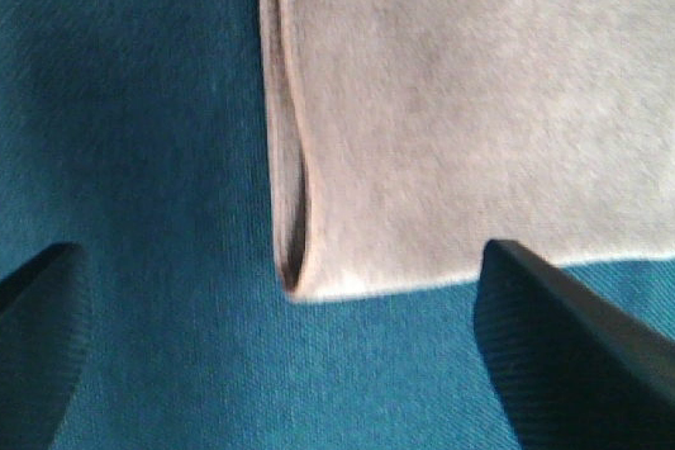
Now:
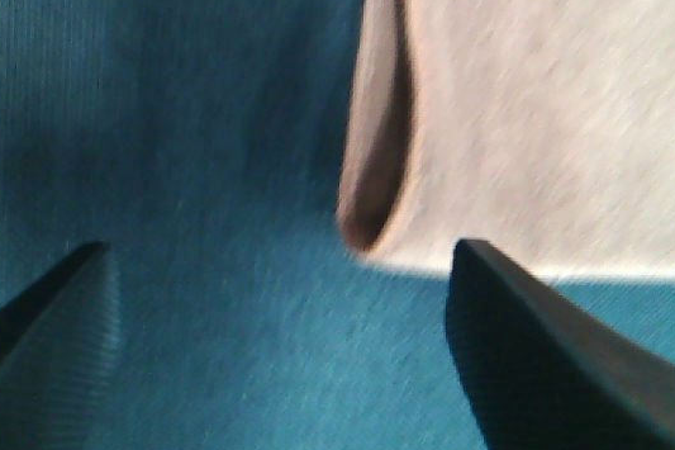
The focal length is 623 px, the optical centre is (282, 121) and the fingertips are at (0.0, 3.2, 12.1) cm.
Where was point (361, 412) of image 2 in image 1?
[323, 399]
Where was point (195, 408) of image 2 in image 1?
[190, 415]
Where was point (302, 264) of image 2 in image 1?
[253, 299]
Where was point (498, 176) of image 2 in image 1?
[397, 214]
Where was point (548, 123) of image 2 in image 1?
[438, 165]
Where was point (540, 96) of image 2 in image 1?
[426, 146]
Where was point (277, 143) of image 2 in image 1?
[216, 214]
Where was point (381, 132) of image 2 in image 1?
[297, 195]
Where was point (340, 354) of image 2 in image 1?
[297, 360]
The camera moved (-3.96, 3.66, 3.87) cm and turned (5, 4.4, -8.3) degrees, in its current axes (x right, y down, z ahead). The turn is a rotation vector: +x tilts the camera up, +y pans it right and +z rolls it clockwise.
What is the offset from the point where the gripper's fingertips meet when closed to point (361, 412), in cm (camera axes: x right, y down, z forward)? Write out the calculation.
Same point in image 1: (323, 399)
Lens distortion: small
Corrected for the turn = (323, 399) rotated by (-5, -4.4, 8.3) degrees = (230, 467)
Disparity in x = 230 − 361 = -131 px
Pixels from centre = 230 − 282 = -52 px
Depth = (focal length × move right − pixels from centre × move ahead) ÷ disparity = (623 × (-3.96) − (-52) × 3.87) ÷ (-131) = (-2467.08 − (-201.24)) ÷ (-131) = -2265.84 ÷ (-131) = 17.3 cm
Right of the camera = (x − centre x) × depth ÷ focal length = (361 − 282) × 17.3 ÷ 623 = 2.2 cm
Down from the camera = (y − centre y) × depth ÷ focal length = (412 − 121) × 17.3 ÷ 623 = 8.1 cm
Offset = (right, down, depth) − fingertips = (2.2, 8.1, 17.3) − (0.0, 3.2, 12.1) = (2.2, 4.9, 5.2) cm
Between the fingers? no
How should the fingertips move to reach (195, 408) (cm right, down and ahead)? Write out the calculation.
Same point in image 1: (190, 415)
Lens distortion: small
Corrected for the turn = (190, 415) rotated by (-5, -4.4, 8.3) degrees = (87, 469)
Disparity in x = 87 − 195 = -108 px
Pixels from centre = 87 − 282 = -195 px
Depth = (focal length × move right − pixels from centre × move ahead) ÷ disparity = (623 × (-3.96) − (-195) × 3.87) ÷ (-108) = (-2467.08 − (-754.65)) ÷ (-108) = -1712.43 ÷ (-108) = 15.9 cm
Right of the camera = (x − centre x) × depth ÷ focal length = (195 − 282) × 15.9 ÷ 623 = -2.2 cm
Down from the camera = (y − centre y) × depth ÷ focal length = (408 − 121) × 15.9 ÷ 623 = 7.3 cm
Offset = (right, down, depth) − fingertips = (-2.2, 7.3, 15.9) − (0.0, 3.2, 12.1) = (-2.2, 4.1, 3.8) cm
Between the fingers? no
